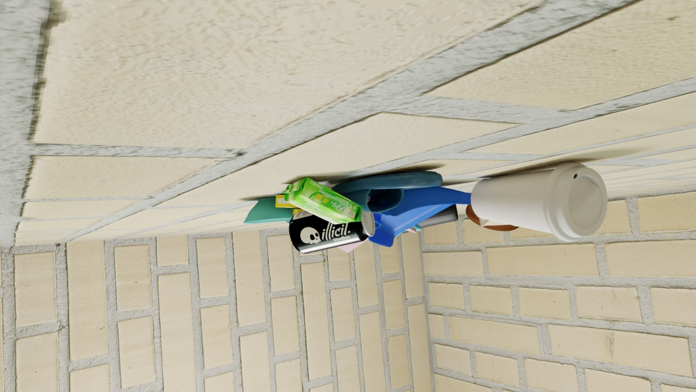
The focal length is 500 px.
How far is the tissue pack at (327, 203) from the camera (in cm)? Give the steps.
Edges: (288, 184), (360, 220)
Real size across the view ≈ 12.7 cm
Size in the image = √((360 - 288)² + (220 - 184)²) = 80 px
Distance = focal length × real size / size in the image = 500 × 12.7 / 80 = 79.4 cm
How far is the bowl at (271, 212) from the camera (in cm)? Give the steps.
Edges: (249, 211), (293, 209)
Real size across the view ≈ 9.2 cm
Size in the image = √((293 - 249)² + (211 - 209)²) = 44 px
Distance = focal length × real size / size in the image = 500 × 9.2 / 44 = 104.5 cm
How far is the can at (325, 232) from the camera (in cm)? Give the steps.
Edges: (289, 233), (375, 227)
Real size across the view ≈ 16.1 cm
Size in the image = √((375 - 289)² + (233 - 227)²) = 86 px
Distance = focal length × real size / size in the image = 500 × 16.1 / 86 = 93.6 cm
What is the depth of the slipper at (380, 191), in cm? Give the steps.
Edges: (338, 193), (441, 176)
Real size across the view ≈ 17.0 cm
Size in the image = √((441 - 338)² + (193 - 176)²) = 104 px
Distance = focal length × real size / size in the image = 500 × 17.0 / 104 = 81.7 cm
